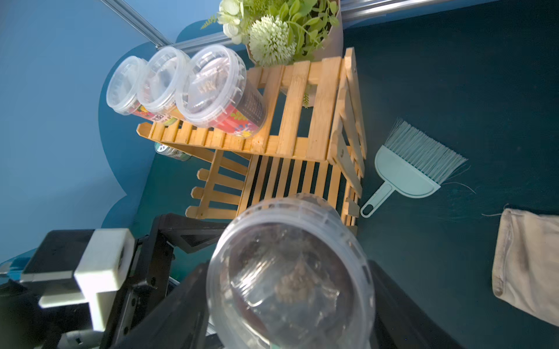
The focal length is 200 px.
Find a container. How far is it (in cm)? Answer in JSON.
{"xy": [218, 99], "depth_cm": 15.6}
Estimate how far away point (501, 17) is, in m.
0.385
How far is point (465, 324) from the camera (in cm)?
30.4
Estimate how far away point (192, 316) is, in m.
0.076
